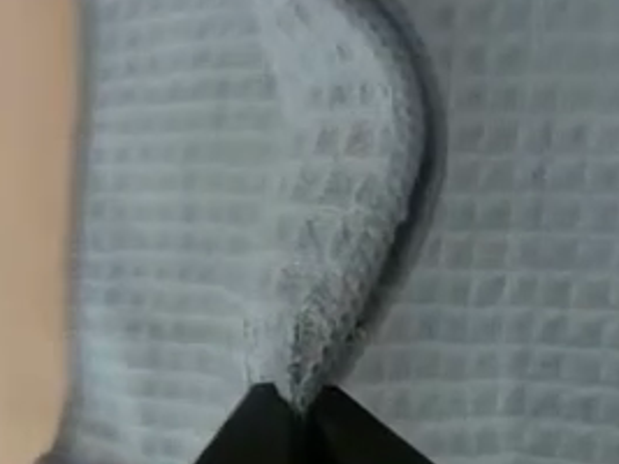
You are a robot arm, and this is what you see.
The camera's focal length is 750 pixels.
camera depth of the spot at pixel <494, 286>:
16.6 centimeters
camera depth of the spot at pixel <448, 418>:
16.8 centimeters
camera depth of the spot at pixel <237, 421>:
8.6 centimeters
